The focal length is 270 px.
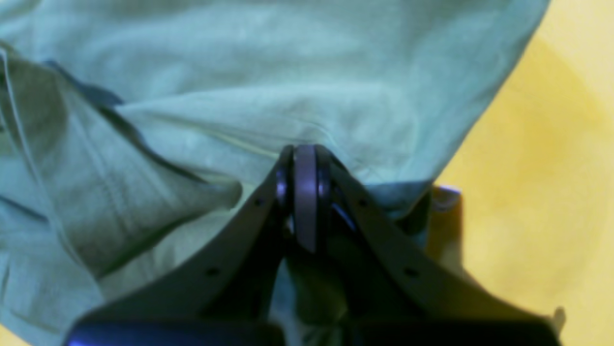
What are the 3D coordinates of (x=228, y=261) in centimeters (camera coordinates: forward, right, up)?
(6.1, -1.8, -2.0)

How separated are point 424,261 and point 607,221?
0.106m

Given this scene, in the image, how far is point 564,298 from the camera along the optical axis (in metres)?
0.109

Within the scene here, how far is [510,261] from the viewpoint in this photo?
0.112 m

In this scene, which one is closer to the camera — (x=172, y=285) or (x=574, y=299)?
(x=172, y=285)

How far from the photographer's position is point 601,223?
10.6 centimetres

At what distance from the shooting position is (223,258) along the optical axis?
6.2 cm

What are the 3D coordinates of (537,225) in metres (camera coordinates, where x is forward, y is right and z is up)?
(0.110, 0.097, -0.022)

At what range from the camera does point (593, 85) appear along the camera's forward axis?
105 millimetres

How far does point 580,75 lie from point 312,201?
12.2cm

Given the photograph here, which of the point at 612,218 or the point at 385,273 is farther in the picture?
the point at 612,218

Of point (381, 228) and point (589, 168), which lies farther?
point (589, 168)

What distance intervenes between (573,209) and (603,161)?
2.2 cm

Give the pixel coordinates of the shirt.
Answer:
(240,71)

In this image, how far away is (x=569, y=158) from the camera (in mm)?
107

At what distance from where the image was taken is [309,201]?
3.50 inches

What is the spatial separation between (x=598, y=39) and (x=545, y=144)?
46mm

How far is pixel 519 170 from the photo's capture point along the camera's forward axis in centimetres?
11.1
